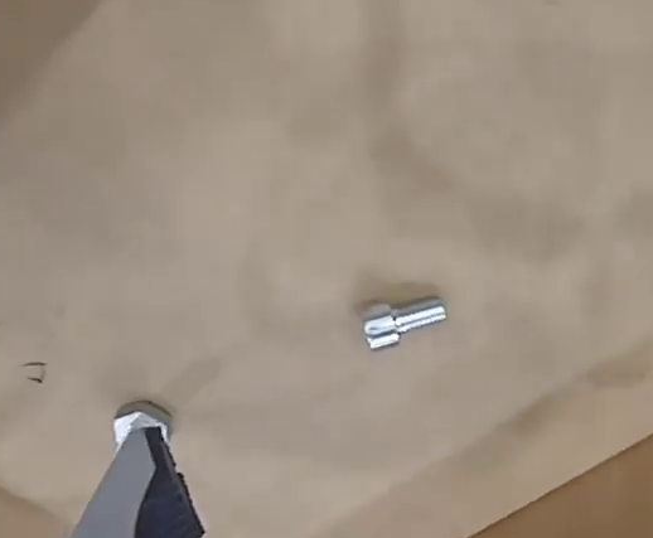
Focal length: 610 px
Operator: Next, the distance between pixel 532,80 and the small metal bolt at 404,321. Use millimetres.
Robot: 65 millimeters
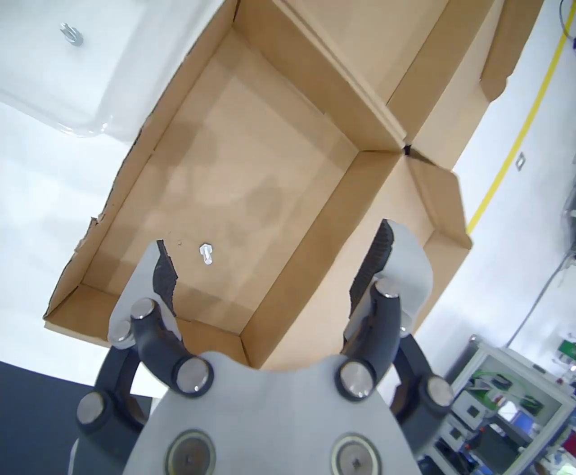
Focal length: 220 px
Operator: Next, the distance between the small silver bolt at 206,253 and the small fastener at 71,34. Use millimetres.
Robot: 233 millimeters
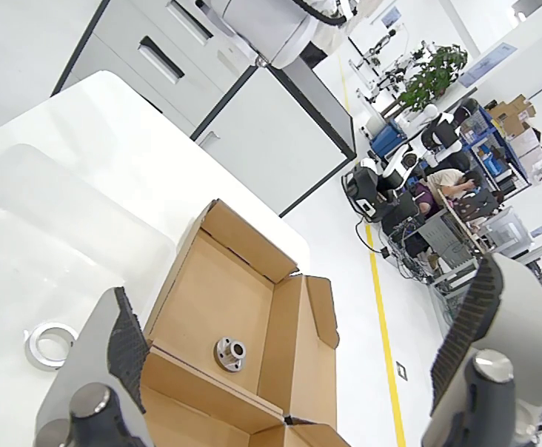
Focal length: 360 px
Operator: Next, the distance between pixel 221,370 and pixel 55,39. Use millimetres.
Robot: 2373 millimeters
